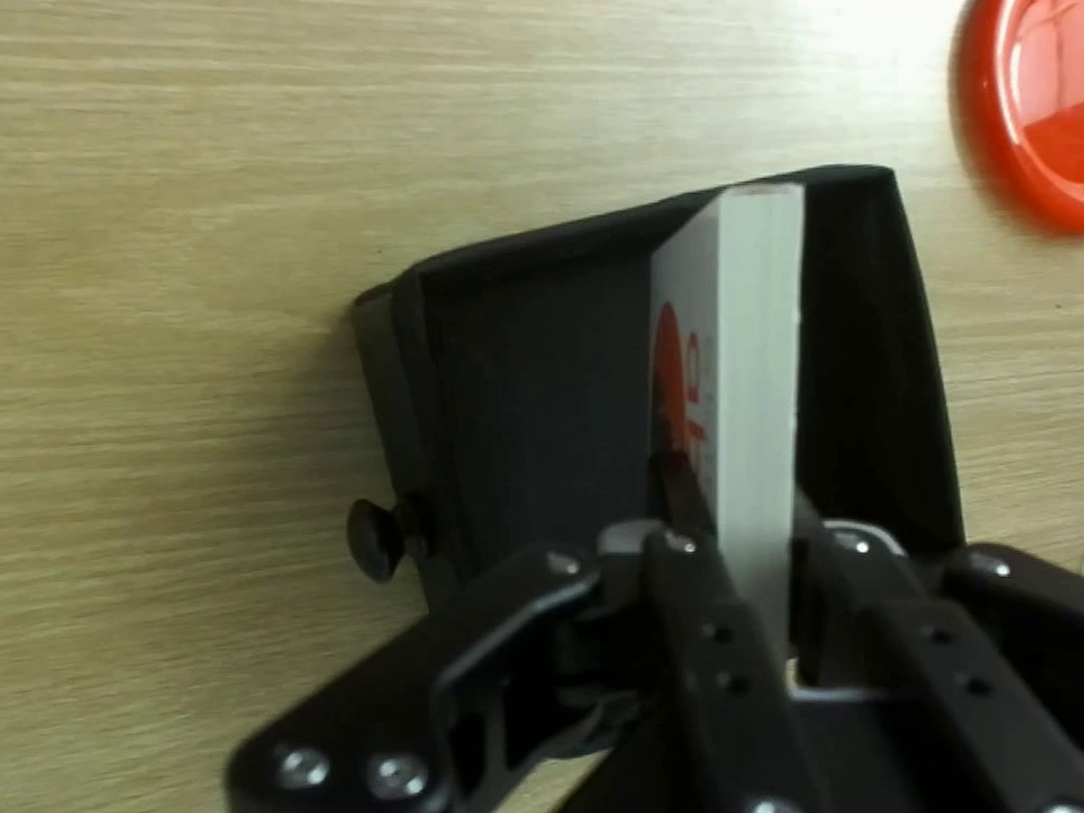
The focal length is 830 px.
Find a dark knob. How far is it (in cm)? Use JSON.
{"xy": [375, 534], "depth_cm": 23.0}
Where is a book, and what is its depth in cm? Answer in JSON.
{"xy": [726, 263], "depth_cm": 13.0}
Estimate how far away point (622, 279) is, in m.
0.28
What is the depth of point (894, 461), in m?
0.29
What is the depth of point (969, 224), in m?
0.36
